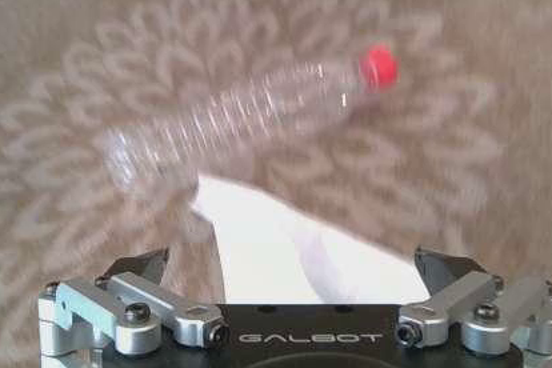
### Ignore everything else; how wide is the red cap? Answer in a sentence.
For the red cap, the width is 2.7 cm.

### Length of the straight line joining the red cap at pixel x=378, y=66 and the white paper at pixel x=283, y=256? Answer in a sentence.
The white paper at pixel x=283, y=256 lies at a distance from the red cap at pixel x=378, y=66 of about 16.8 cm.

